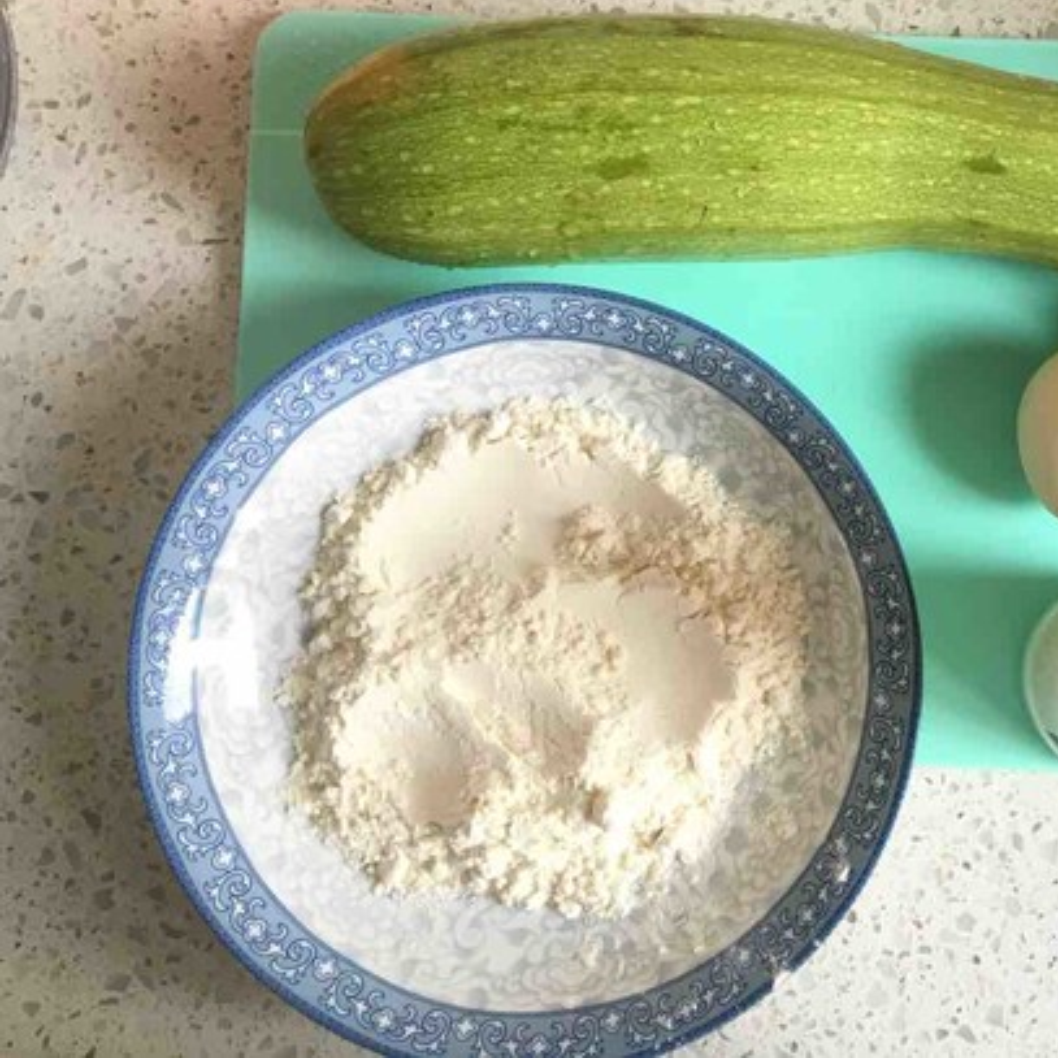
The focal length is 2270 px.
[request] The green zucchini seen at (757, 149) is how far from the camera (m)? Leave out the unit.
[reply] 0.641
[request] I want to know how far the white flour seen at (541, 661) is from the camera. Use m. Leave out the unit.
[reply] 0.651
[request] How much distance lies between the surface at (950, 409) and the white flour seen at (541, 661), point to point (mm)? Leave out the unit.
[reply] 147
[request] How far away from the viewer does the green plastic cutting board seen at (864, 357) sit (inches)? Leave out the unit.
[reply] 27.3
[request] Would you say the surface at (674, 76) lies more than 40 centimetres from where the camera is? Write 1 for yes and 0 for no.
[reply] 1
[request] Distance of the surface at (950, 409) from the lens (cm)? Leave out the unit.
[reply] 69.4
